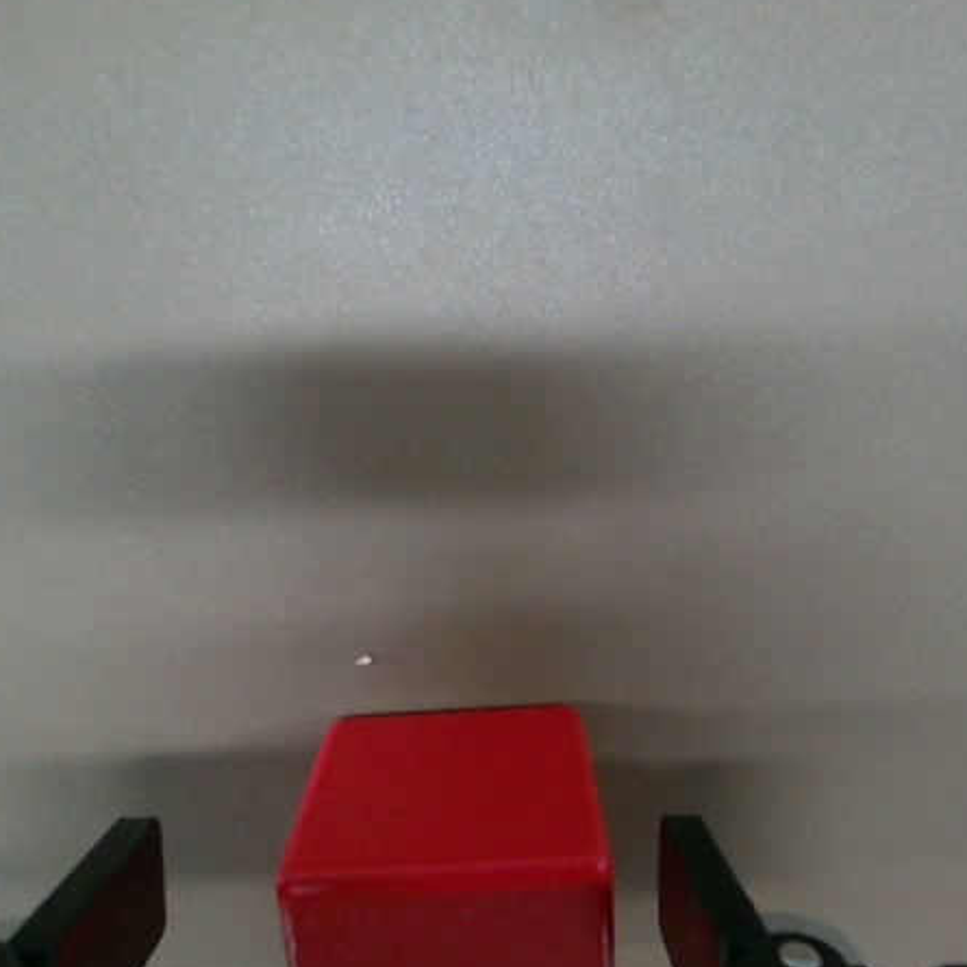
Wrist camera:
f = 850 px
Q: Camera distance of the red block at (446,883)? Reply in plain English.
A: Seen from the camera, the red block at (446,883) lies at a depth of 12.4 centimeters.
Q: How much left-right adjustment before the fingers are lined up with the red block at (446,883)? Reply in plain English.
A: For the fingers to line up with the red block at (446,883), the hand should shift 0.8 centimeters right.
